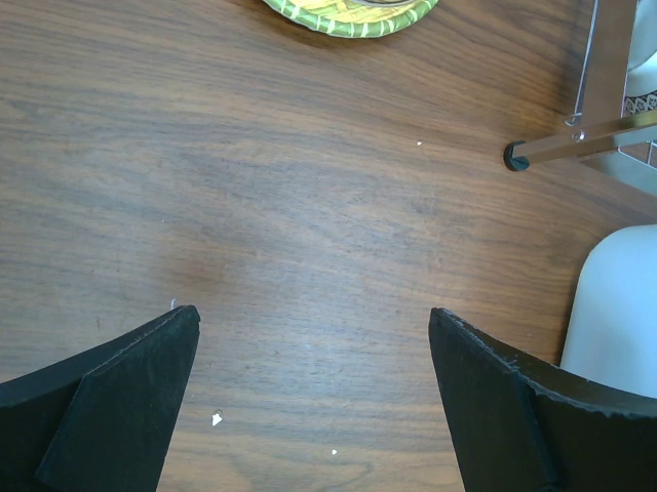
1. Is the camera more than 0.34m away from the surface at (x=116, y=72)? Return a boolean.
False
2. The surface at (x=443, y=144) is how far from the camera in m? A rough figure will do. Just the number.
0.30
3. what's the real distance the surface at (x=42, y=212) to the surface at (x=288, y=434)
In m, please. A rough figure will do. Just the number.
0.20
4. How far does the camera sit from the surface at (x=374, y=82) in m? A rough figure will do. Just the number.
0.27
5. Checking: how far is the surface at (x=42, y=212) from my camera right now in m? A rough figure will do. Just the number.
0.21
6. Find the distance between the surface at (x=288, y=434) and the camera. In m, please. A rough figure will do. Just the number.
0.27
